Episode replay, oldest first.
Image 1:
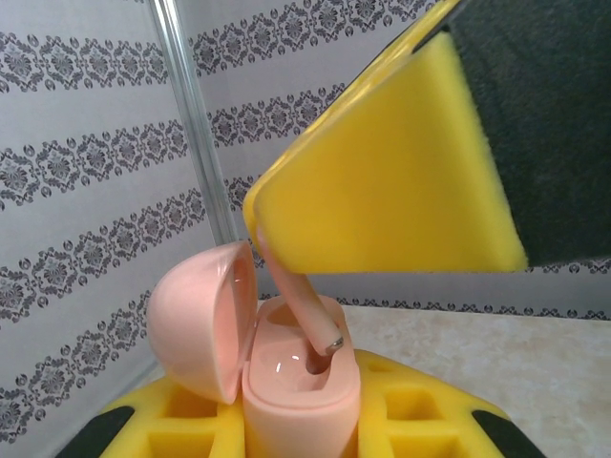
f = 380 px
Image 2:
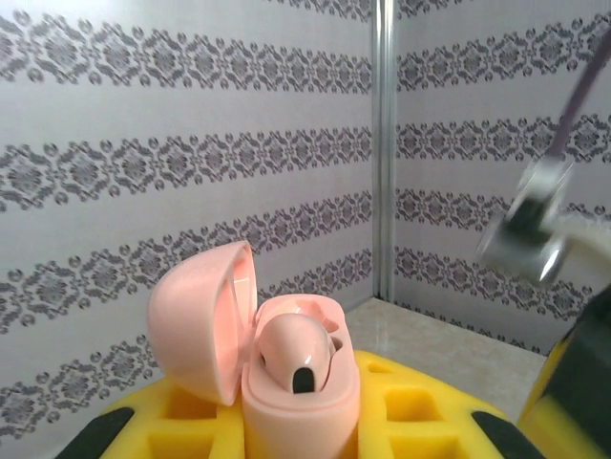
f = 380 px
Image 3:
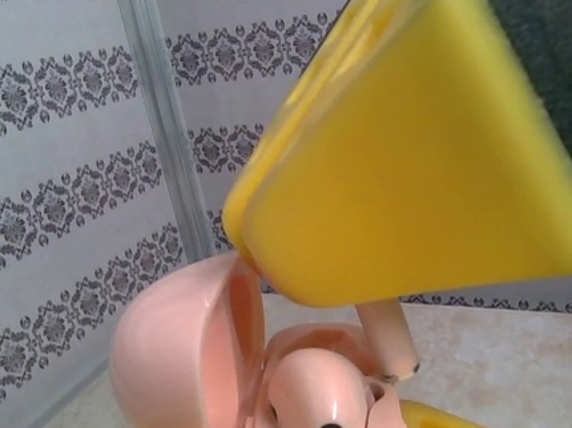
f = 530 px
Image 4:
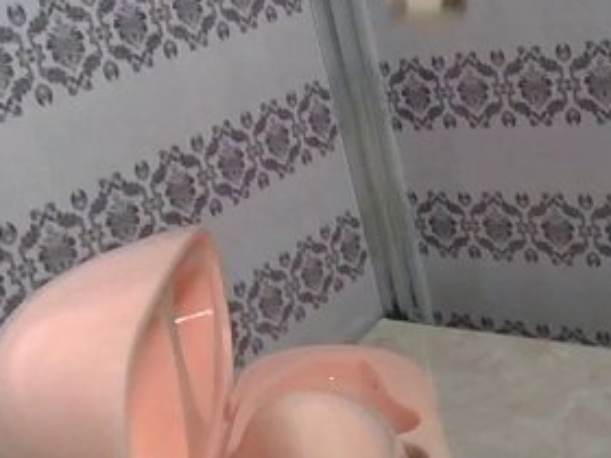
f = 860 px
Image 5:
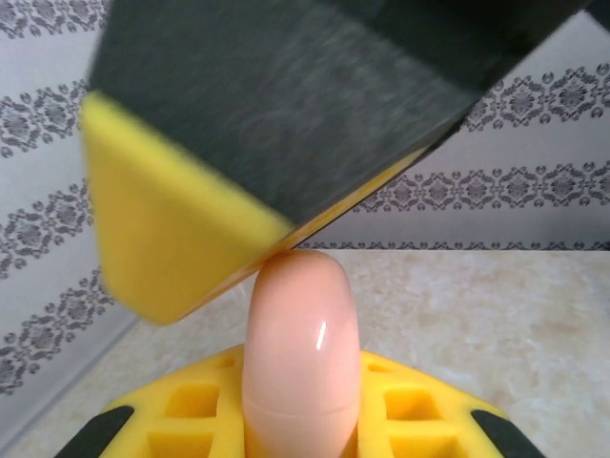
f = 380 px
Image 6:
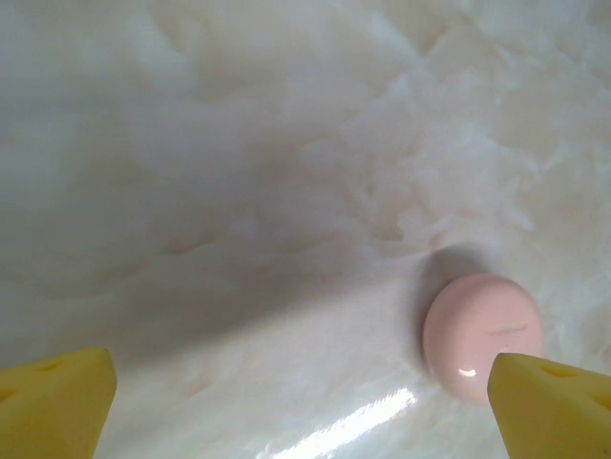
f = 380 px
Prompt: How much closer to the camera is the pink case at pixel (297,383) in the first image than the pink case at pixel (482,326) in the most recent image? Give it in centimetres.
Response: 6.6 cm

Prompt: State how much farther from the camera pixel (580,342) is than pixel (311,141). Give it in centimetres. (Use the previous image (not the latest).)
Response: 35.2 cm

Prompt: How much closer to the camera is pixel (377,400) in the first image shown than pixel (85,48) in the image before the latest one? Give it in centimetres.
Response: 51.7 cm

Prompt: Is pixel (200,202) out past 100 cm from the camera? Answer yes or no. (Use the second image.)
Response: no

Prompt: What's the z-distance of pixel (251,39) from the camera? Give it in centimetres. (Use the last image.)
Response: 12.7 cm

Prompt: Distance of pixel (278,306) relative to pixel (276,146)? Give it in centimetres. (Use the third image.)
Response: 67.5 cm

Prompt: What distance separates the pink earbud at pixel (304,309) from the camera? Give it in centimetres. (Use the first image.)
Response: 7.4 cm

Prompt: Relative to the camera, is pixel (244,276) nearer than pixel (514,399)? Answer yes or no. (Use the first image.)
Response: yes

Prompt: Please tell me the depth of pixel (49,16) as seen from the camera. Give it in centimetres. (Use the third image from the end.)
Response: 59.4 cm

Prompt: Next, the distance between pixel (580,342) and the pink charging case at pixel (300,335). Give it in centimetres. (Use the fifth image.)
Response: 46.8 cm

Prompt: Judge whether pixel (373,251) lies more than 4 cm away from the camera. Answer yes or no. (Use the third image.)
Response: yes

